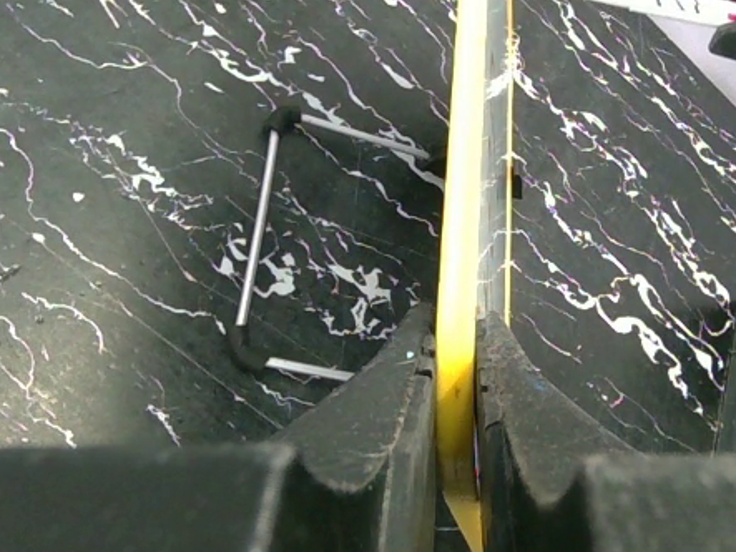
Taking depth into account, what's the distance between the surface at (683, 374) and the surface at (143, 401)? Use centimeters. 37.6 cm
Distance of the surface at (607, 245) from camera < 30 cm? no
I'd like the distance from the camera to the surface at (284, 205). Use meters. 0.400 m
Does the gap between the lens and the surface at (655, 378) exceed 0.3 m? yes
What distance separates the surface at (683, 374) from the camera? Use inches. 20.0 in
